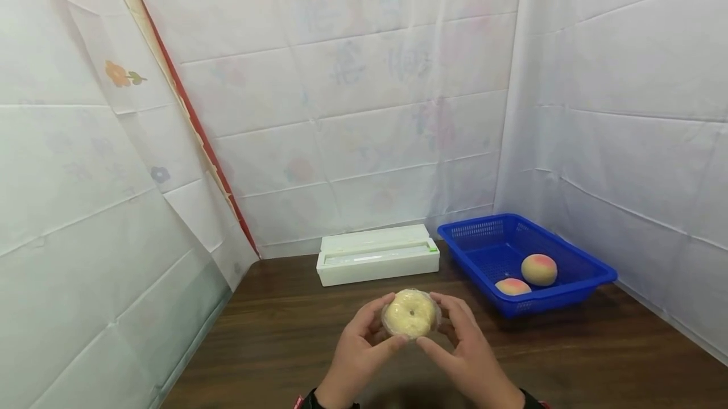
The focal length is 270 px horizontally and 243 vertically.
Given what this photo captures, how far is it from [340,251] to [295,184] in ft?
0.89

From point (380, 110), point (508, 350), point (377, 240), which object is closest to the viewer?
point (508, 350)

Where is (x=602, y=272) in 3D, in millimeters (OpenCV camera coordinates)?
(488, 163, 569)

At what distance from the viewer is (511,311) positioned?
0.57m

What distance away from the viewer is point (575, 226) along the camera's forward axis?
743mm

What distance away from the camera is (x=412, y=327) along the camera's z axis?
382mm

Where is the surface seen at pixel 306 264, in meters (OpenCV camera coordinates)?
(-0.228, 0.228, 0.905)

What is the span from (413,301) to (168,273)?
578 mm

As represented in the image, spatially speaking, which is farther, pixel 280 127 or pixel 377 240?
pixel 377 240

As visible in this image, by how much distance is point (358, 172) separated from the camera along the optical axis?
81.9cm

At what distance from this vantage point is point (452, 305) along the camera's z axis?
1.279 ft

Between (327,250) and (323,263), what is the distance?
0.06 metres

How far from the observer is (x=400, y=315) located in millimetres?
397

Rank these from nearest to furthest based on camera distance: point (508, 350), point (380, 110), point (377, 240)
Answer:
1. point (508, 350)
2. point (380, 110)
3. point (377, 240)

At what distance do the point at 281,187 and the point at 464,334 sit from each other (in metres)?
0.68

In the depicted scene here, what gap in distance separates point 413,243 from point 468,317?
0.44 metres

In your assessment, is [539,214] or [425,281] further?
[539,214]

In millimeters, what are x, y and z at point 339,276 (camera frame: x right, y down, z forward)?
(-93, 220, 730)

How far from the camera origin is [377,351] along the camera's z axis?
1.207 ft

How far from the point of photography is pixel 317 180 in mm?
830

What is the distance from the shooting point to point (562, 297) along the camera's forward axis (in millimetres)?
544

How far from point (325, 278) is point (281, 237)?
267mm

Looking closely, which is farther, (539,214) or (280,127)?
(539,214)
